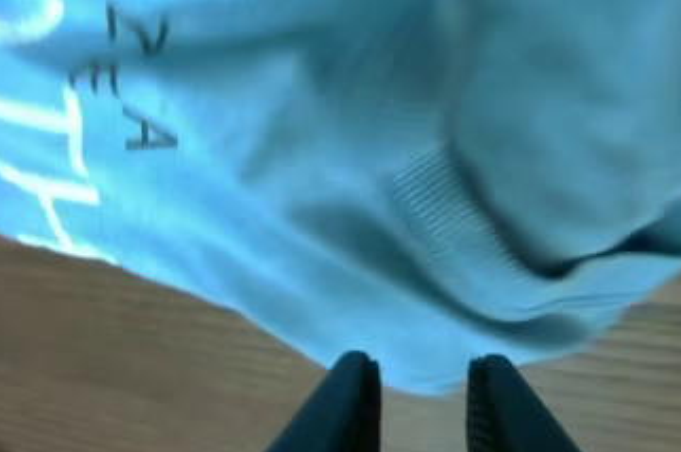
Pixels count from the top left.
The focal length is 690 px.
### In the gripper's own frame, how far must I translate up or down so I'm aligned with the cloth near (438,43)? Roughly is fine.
up by 1 in

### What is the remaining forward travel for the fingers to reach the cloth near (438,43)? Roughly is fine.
4 in

